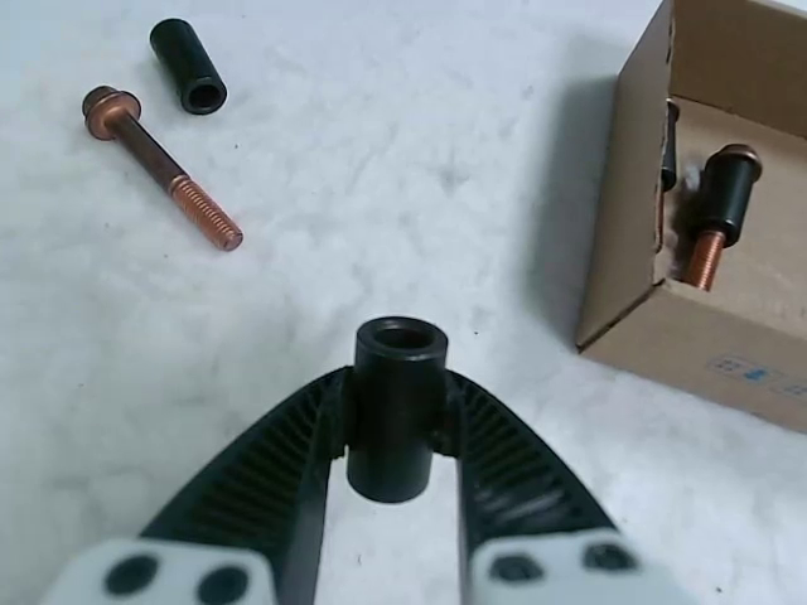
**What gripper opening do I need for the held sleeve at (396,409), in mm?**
approximately 25 mm

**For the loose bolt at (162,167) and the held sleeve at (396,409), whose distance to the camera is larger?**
the loose bolt

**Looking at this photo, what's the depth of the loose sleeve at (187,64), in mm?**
approximately 210 mm

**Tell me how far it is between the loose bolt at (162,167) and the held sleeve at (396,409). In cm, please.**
approximately 13 cm

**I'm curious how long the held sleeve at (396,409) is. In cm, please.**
approximately 4 cm

